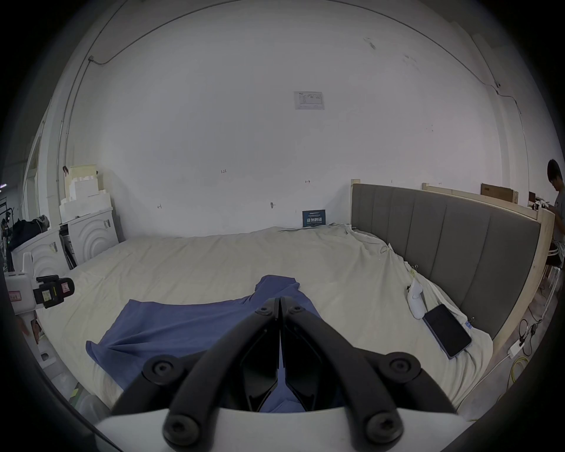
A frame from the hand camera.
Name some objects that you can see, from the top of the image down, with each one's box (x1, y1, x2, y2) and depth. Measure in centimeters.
- dark blue sign: [302, 210, 326, 227], 125.1 cm
- white handheld device: [407, 277, 426, 319], 32.5 cm

